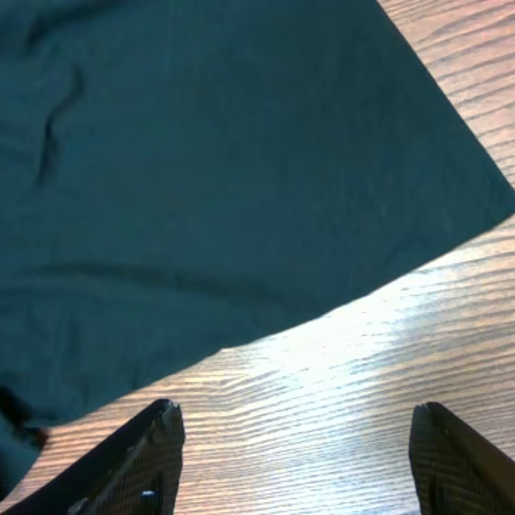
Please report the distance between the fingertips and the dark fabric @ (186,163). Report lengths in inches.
Roughly 10.0 in.
